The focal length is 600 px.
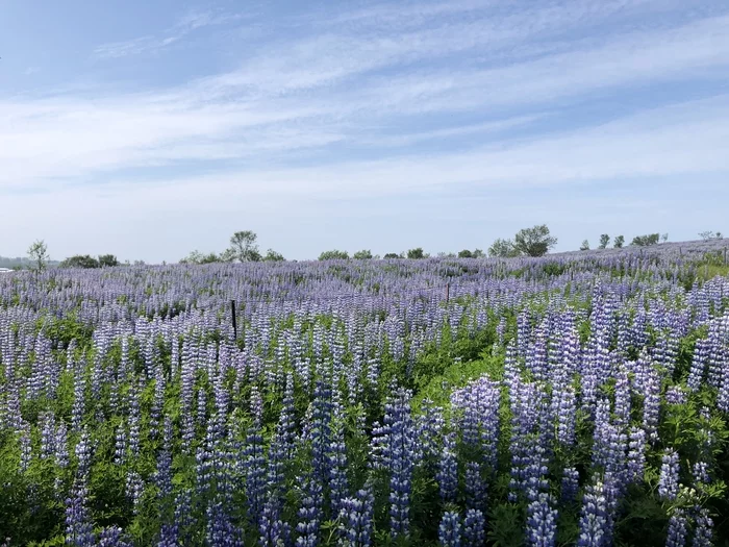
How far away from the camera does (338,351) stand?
11.3 m

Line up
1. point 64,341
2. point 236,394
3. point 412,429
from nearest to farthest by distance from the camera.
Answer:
point 412,429 → point 236,394 → point 64,341

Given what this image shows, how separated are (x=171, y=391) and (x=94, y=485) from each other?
347cm

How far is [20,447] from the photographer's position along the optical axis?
8.45 m

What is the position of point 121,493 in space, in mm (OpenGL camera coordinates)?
(-2991, -2703, -7441)

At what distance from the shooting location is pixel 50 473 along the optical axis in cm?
760

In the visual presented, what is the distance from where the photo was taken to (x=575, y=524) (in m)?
5.46

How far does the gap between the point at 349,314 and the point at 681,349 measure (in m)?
7.78

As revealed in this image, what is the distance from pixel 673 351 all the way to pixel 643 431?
3779 millimetres

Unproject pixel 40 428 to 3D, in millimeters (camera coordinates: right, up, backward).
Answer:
(-5098, -2439, -9508)

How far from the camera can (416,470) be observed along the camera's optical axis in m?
5.99

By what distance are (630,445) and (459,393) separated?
1960 millimetres

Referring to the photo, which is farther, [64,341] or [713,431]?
[64,341]

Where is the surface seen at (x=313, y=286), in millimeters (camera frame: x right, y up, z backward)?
(-1923, -476, -23031)

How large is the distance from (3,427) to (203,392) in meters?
3.13

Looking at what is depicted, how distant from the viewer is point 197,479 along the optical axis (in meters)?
6.29

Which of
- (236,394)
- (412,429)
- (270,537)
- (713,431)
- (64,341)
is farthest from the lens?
(64,341)

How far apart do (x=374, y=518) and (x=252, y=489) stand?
117 centimetres

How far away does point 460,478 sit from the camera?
20.5 feet

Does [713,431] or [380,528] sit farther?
[713,431]

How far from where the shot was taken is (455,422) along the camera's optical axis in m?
6.91

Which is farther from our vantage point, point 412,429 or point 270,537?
point 412,429

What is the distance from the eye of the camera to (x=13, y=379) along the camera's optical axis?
1248cm
